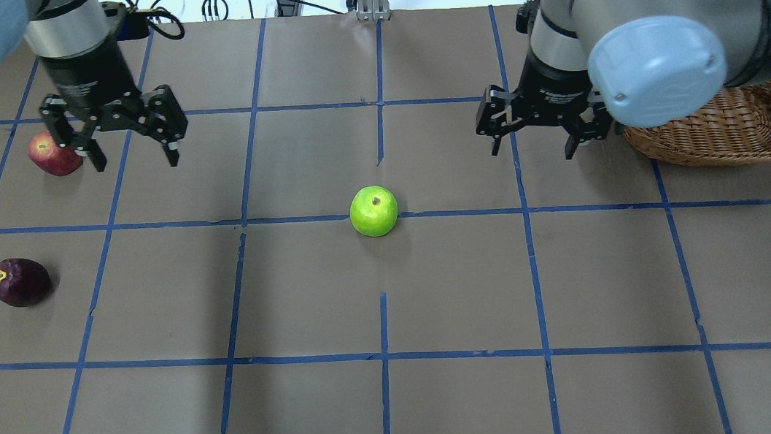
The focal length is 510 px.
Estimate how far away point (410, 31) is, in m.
1.047
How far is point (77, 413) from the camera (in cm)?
77.3
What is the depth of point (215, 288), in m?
0.849
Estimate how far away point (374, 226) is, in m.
0.830
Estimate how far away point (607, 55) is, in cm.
35.3
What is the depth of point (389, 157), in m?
0.937
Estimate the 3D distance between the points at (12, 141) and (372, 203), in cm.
73.1
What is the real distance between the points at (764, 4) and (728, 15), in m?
0.025
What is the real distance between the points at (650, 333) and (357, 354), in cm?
44.8
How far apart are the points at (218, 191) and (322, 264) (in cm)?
24.1
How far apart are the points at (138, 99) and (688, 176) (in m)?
0.866
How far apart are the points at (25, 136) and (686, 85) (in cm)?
110.3
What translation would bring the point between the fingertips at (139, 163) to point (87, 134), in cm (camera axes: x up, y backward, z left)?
2.6, 6.0, 3.1
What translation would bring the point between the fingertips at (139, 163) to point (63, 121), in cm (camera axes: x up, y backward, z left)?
4.1, 5.4, 6.3
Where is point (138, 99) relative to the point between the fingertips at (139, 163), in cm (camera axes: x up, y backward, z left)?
6.0, 8.1, -3.6
